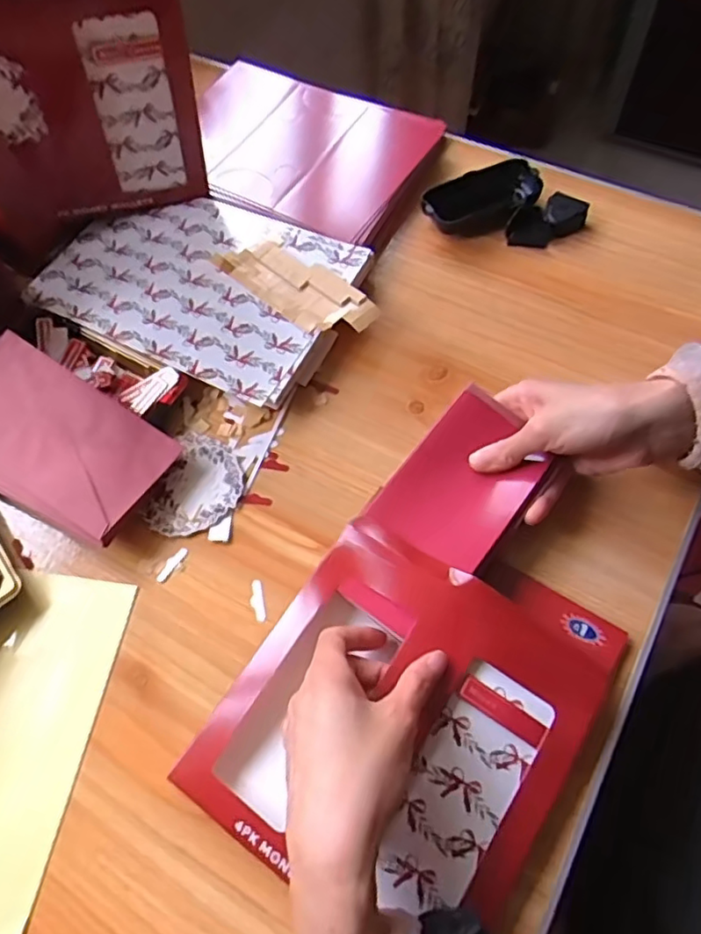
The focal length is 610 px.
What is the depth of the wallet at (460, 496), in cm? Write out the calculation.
Opposite edges: (518, 418), (414, 548)
Actual span ≈ 11.7 cm
Apparent span = √((518 − 414)² + (548 − 418)²) = 166 px
Depth = focal length × actual span / apparent span = 610 × 11.7 / 166 = 43.0 cm
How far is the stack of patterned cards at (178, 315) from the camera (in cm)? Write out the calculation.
Opposite edges: (80, 232), (315, 339)
Actual span ≈ 23.3 cm
Apparent span = √((315 − 80)² + (339 − 232)²) = 258 px
Depth = focal length × actual span / apparent span = 610 × 23.3 / 258 = 55.1 cm
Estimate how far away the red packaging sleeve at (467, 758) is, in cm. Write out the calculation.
Opposite edges: (439, 562), (283, 877)
Actual span ≈ 21.6 cm
Apparent span = √((439 − 283)² + (877 − 562)²) = 352 px
Depth = focal length × actual span / apparent span = 610 × 21.6 / 352 = 37.4 cm
